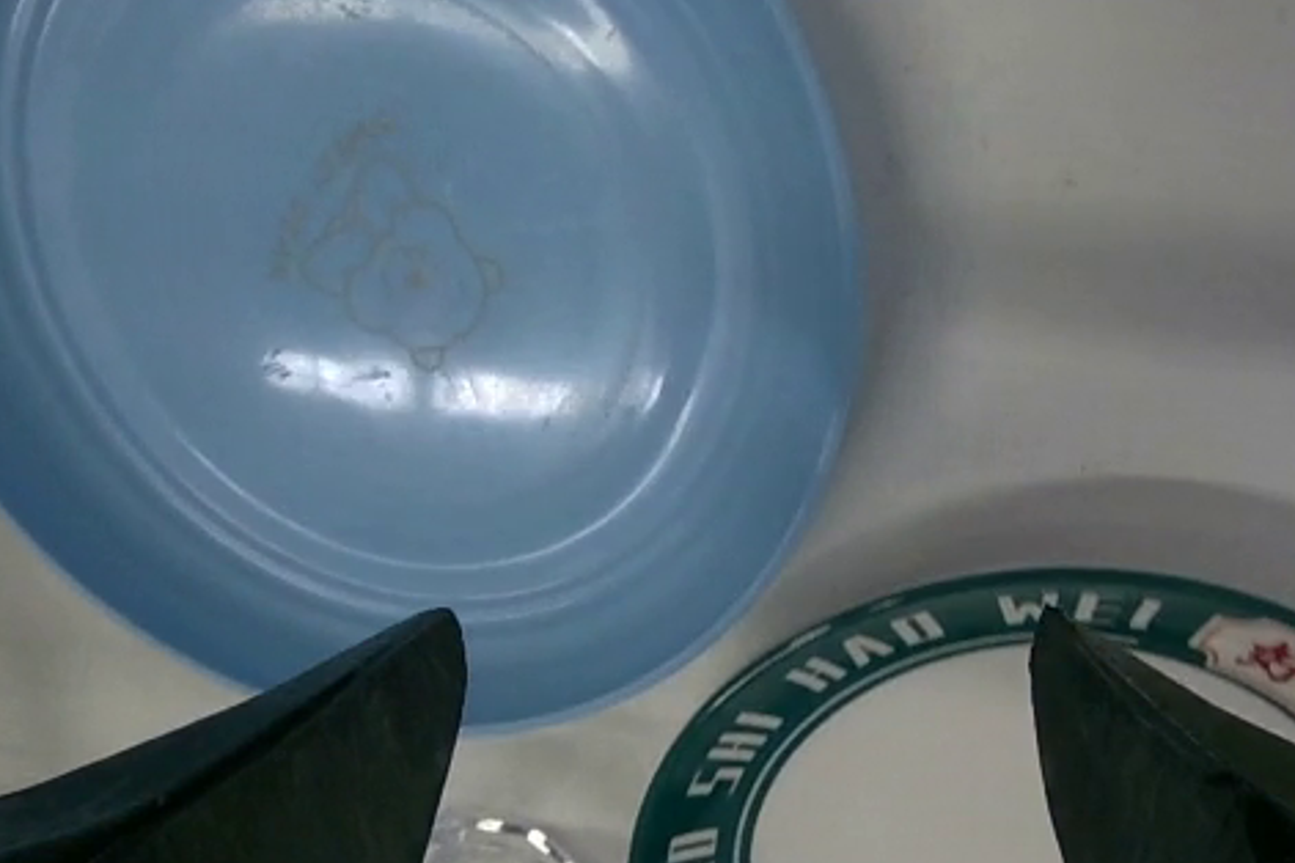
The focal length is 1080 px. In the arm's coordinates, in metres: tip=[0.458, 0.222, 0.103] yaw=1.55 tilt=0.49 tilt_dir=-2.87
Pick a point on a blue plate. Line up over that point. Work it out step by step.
Blue plate: pixel (369, 226)
Spot straight below the gripper: (810, 461)
Error right in the picture ≈ -0.091 m
Error up in the picture ≈ 0.042 m
Picture right, in the arm's axes = (cos(yaw), sin(yaw)) = (cos(1.55), sin(1.55)) = (0.021, 1.000)
Picture up, in the arm's axes = (-sin(yaw), cos(yaw)) = (-1.000, 0.021)
Move = error right · picture right + error up · picture up = -0.091 · (0.021, 1.000) + 0.042 · (-1.000, 0.021) = (-0.044, -0.090) m
Target = tip + move = (0.458, 0.222) + (-0.044, -0.090) = (0.414, 0.132) m
Distance to move = √((-0.044)² + (-0.090)²) = 0.100 m
Lined up before the move (within 0.02 m)? 0.100 ≥ 0.02, so no
